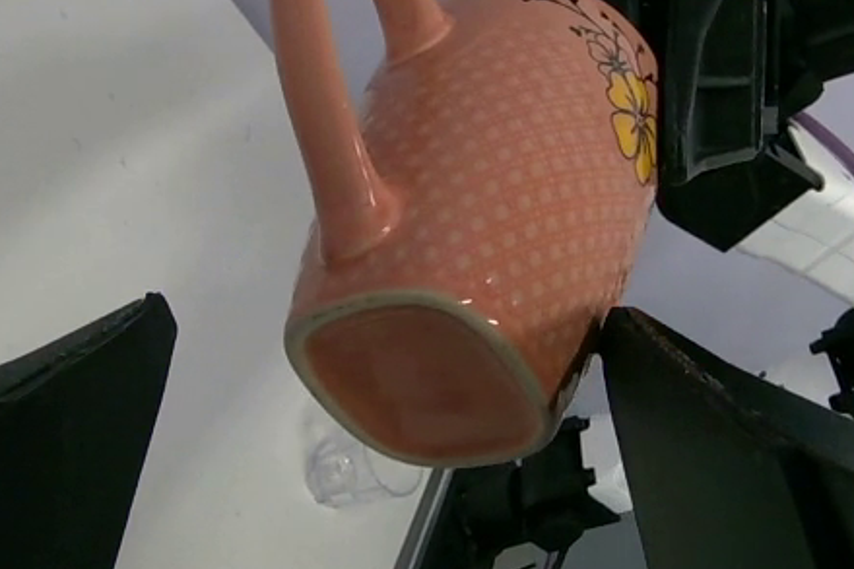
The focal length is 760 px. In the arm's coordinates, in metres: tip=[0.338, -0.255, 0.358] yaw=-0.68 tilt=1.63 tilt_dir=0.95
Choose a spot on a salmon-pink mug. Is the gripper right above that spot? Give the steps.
Salmon-pink mug: at (484, 195)
Where the gripper would land: (384, 318)
Error right in the picture ≈ -0.003 m
Error up in the picture ≈ 0.012 m
Picture right, in the arm's axes = (cos(yaw), sin(yaw)) = (cos(-0.68), sin(-0.68)) = (0.778, -0.629)
Picture up, in the arm's axes = (-sin(yaw), cos(yaw)) = (0.629, 0.778)
Move = error right × picture right + error up × picture up = -0.003 × (0.778, -0.629) + 0.012 × (0.629, 0.778) = (0.005, 0.011) m
Target = tip + move = (0.338, -0.255) + (0.005, 0.011) = (0.343, -0.244) m
Distance to move = √(0.005² + 0.011²) = 0.012 m
Lined up (within 0.02 m)? 0.012 < 0.02, so yes
